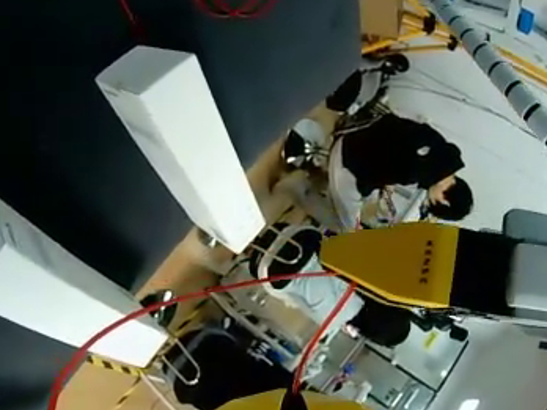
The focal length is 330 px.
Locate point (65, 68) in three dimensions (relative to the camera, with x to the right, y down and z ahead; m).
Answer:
(-0.208, -0.144, 0.265)

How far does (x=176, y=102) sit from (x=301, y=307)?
4.391 ft

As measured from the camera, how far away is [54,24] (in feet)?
0.758

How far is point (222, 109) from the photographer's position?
459 mm

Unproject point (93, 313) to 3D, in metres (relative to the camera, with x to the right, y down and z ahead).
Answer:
(-0.187, 0.105, 0.292)

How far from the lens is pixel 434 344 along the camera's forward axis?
4959 millimetres

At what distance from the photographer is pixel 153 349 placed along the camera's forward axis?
0.394m

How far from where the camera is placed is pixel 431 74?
2.187 m

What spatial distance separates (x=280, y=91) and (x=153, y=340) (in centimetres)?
42.5

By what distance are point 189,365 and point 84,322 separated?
123.4 centimetres

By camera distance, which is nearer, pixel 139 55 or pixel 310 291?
pixel 139 55

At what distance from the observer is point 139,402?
195.9cm

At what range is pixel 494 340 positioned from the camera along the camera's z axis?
159.65 inches

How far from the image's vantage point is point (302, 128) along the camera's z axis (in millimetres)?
2083

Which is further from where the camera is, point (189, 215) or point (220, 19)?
point (189, 215)

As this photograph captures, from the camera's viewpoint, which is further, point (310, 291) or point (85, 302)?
point (310, 291)

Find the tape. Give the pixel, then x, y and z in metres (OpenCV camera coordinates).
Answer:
(117, 404), at (-1.095, 1.301, 1.764)

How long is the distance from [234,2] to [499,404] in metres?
4.077
